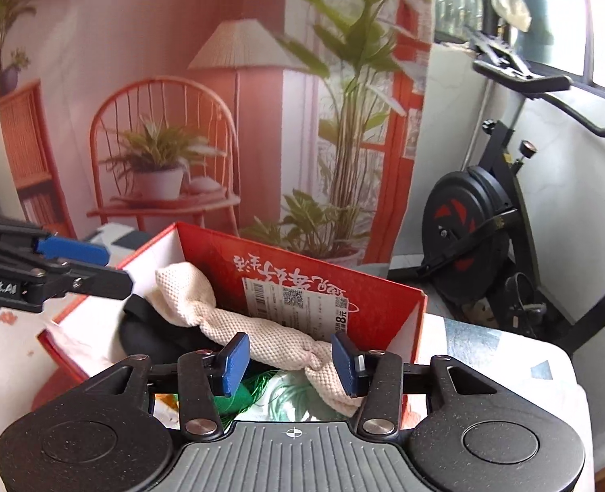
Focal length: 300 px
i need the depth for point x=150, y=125 650 millimeters.
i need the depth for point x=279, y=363 288 millimeters.
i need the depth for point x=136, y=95 597 millimeters.
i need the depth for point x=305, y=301 332 millimeters.
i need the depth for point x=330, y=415 272 millimeters.
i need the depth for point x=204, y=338 317 millimeters.
